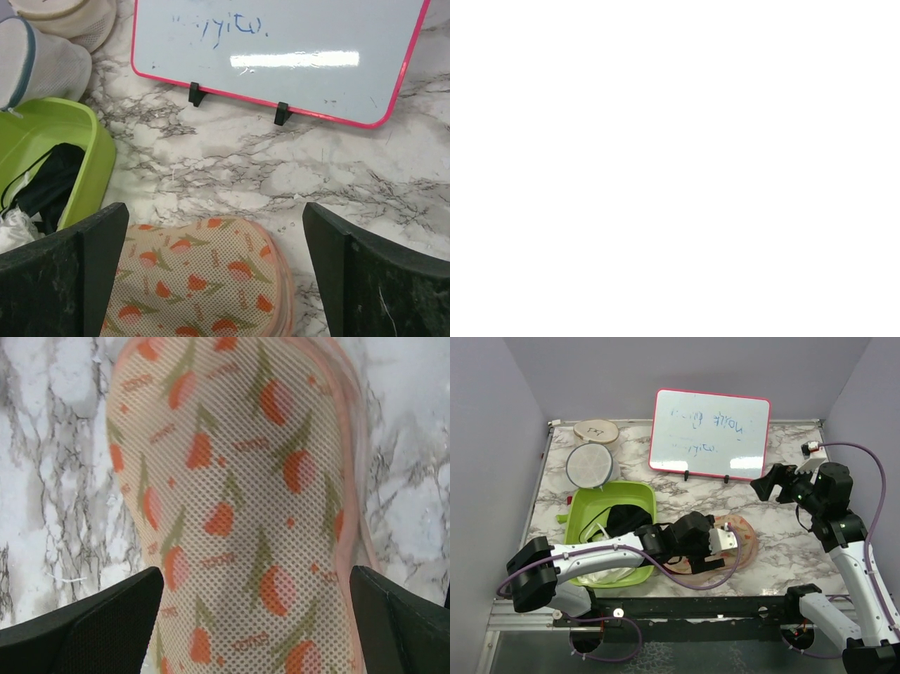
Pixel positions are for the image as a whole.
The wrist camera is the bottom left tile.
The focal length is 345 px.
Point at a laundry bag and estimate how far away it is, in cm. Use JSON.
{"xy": [243, 518], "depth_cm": 20.8}
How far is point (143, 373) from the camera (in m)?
0.234
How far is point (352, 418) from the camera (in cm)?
24.9
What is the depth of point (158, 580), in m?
0.144
